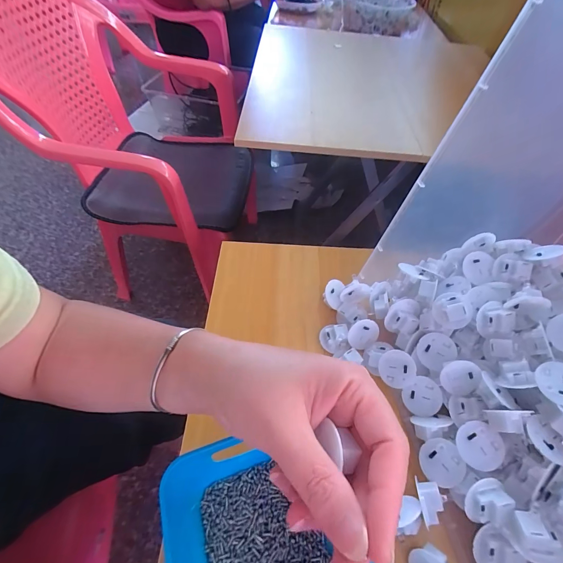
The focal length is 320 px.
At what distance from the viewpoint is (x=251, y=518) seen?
22.9 cm

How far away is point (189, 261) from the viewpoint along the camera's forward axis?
1079 mm

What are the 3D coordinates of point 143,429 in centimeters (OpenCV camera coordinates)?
(-14.5, 15.7, 35.3)

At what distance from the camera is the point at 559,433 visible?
0.706ft

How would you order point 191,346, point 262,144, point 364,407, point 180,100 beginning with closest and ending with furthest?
point 364,407 → point 191,346 → point 262,144 → point 180,100

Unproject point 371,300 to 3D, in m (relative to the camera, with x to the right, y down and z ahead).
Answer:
(0.097, 0.020, 0.332)

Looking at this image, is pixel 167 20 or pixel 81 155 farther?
pixel 167 20

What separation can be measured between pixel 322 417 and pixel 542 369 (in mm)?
194

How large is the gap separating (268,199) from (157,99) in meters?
0.568

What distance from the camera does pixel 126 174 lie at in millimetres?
817

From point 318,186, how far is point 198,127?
1.773ft

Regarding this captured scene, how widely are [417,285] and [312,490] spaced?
0.781 feet

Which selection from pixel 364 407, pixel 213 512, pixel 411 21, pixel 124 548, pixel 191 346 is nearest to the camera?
pixel 364 407

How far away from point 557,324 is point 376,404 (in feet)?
0.699

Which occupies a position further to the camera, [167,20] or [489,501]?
[167,20]

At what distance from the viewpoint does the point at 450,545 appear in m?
0.233

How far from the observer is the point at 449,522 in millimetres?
237

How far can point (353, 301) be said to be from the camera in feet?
1.101

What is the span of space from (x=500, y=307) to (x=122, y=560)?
2.535ft

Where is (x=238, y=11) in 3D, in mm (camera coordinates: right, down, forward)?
(-165, -1065, 1243)

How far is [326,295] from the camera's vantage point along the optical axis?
0.340 metres

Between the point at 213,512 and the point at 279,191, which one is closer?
the point at 213,512

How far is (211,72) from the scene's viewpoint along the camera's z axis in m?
0.848
